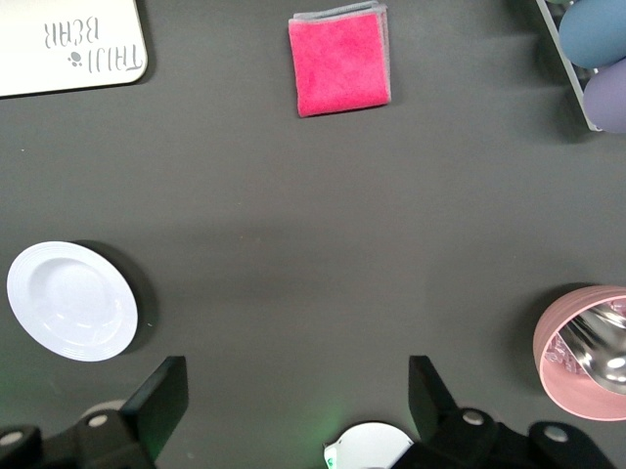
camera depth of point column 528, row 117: 490 millimeters
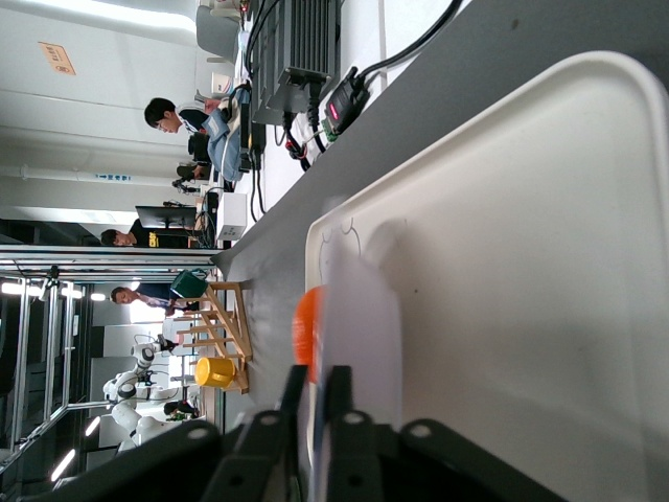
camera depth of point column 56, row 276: 1785 millimeters
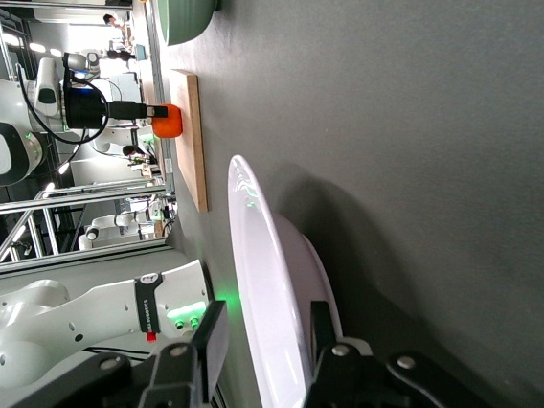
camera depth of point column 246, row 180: 245 millimeters
